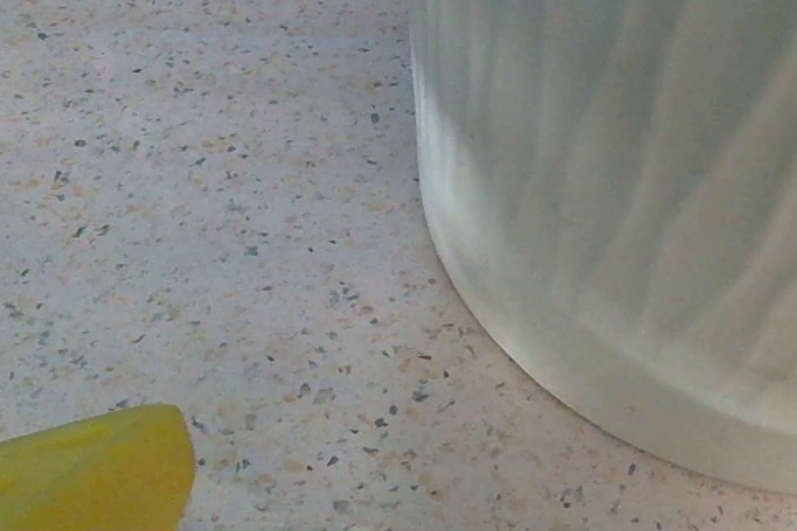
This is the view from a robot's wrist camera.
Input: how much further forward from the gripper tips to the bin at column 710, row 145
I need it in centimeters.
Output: 1.2 cm
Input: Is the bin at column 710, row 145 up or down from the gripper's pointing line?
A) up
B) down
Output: A)
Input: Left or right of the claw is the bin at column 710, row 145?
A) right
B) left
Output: A)
